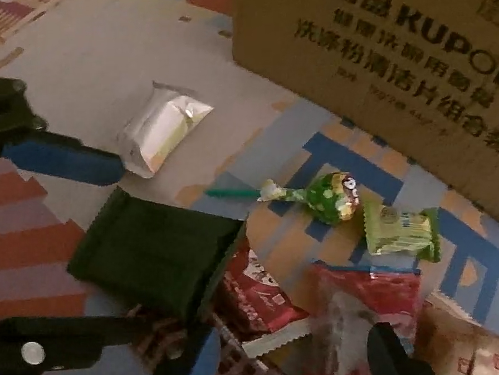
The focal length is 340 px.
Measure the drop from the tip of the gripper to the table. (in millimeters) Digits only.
22
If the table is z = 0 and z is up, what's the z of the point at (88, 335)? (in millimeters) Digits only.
50
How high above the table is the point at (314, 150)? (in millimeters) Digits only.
0
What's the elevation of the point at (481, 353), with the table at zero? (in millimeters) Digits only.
40
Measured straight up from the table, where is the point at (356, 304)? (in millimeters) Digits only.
16
